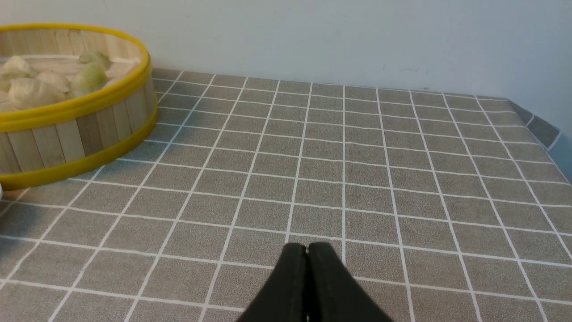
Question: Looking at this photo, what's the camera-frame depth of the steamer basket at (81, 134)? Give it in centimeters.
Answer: 37.6

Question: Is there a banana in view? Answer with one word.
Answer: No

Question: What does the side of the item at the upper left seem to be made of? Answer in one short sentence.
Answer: It seems to be made of wood or bamboo.

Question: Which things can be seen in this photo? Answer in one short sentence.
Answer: A round yellow-rimmed basket with pale lumpy items in it, a grey checked tabletop, a black gripper and part of a dark and white object at the left edge are in view.

